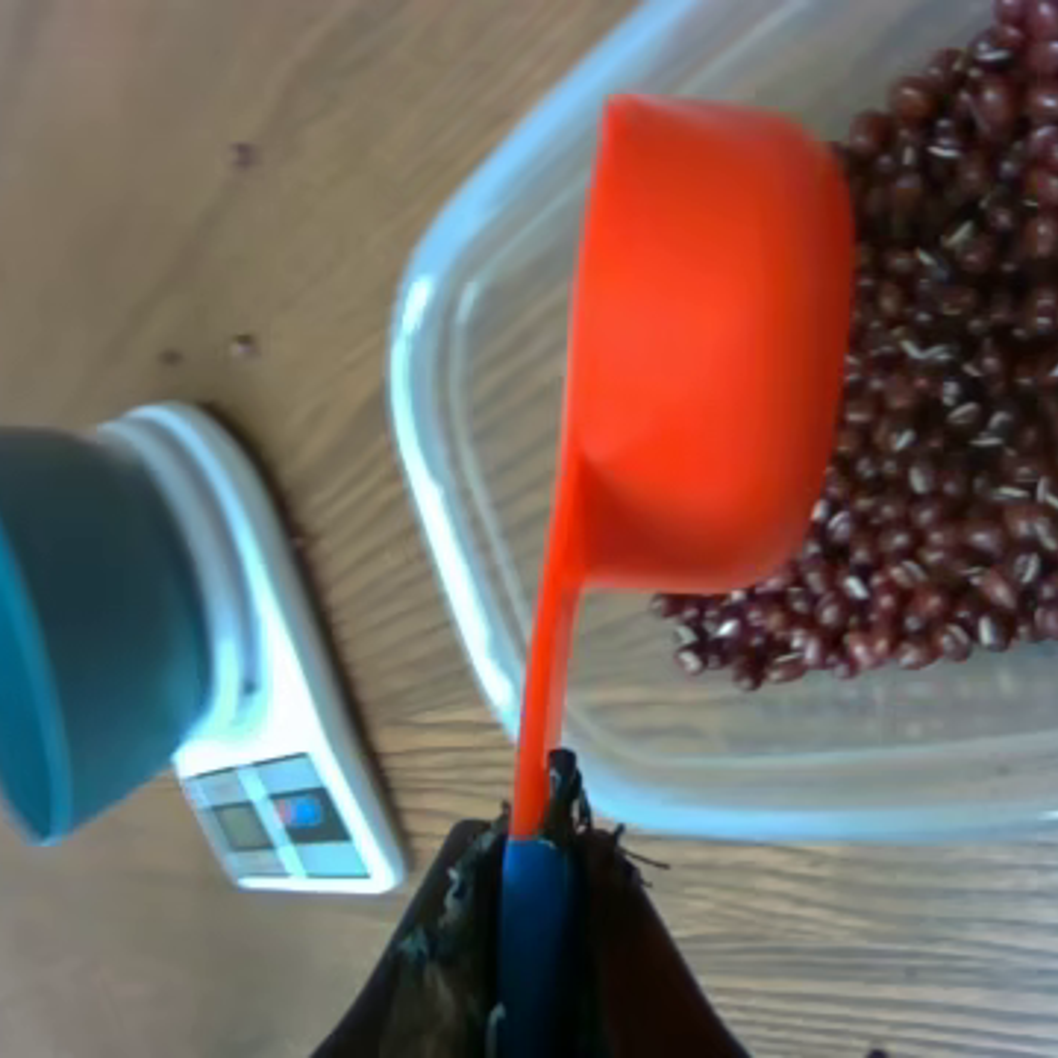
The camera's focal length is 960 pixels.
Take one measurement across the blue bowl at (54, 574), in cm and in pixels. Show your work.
Physical span ≈ 13.9 cm
Edges: (4, 427), (125, 792)
Apparent span = √((125 - 4)² + (792 - 427)²) = 385 px
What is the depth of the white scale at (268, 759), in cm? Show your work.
Physical span ≈ 21.4 cm
Edges: (144, 407), (316, 888)
Apparent span = √((316 - 144)² + (888 - 407)²) = 511 px
Distance = focal length · physical span / apparent span = 960 · 21.4 / 511 = 40.2 cm
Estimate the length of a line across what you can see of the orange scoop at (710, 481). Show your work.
Physical span ≈ 3.0 cm
Edges: (562, 463), (816, 495)
Apparent span = √((816 - 562)² + (495 - 463)²) = 256 px
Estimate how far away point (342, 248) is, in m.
0.317
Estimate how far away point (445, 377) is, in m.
0.182
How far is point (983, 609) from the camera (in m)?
0.154
